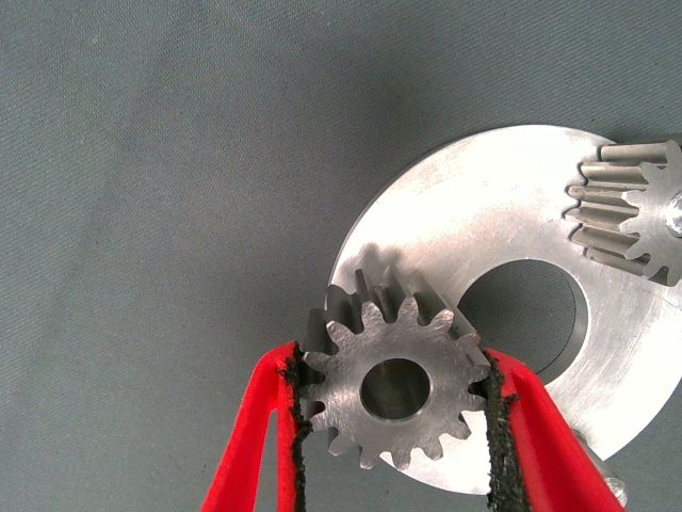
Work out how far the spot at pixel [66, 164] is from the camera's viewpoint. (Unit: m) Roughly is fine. 0.13m
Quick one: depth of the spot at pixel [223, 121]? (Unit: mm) 128mm
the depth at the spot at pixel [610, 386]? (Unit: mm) 152mm
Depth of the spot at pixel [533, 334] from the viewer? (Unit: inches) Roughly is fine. 6in
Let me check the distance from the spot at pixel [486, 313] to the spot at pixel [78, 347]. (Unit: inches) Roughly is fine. 6in
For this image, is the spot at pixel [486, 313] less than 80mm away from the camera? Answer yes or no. no
